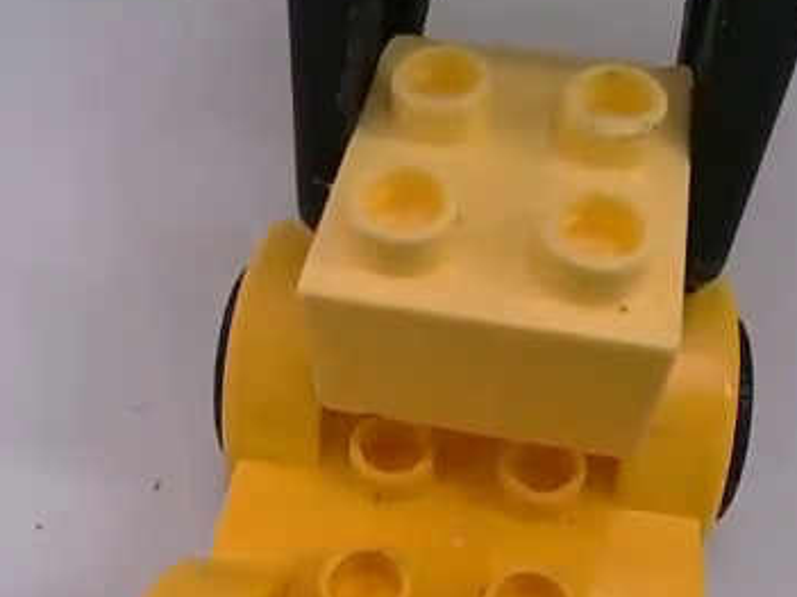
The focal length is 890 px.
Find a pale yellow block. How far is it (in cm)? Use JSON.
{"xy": [493, 366], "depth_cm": 7.9}
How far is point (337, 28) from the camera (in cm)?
8.4
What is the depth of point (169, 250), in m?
0.15
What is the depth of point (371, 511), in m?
0.09
